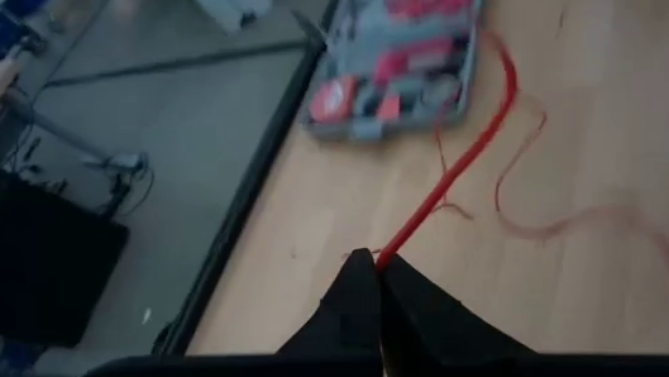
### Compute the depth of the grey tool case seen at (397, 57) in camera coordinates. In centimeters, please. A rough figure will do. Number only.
48

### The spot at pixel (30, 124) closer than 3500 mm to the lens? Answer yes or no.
Yes

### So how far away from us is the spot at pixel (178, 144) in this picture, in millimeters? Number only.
2331

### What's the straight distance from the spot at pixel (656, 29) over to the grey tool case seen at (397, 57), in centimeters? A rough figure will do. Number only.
24

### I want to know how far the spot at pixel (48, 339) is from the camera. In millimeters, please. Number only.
1768

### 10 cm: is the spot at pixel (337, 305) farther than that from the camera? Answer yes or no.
No

